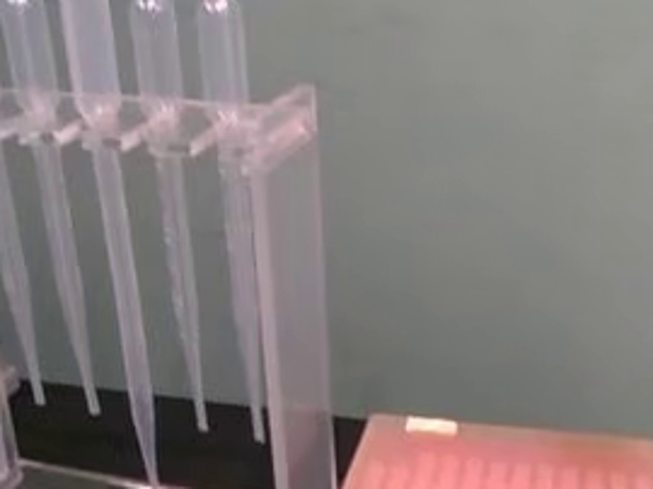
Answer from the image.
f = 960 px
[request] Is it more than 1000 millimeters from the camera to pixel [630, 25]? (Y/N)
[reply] N
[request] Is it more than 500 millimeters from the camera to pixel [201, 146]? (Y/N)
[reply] N
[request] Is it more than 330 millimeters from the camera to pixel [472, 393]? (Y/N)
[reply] Y
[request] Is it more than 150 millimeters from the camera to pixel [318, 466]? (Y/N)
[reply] Y
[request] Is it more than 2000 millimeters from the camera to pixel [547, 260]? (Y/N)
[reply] N
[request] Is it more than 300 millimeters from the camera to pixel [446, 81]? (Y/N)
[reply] Y
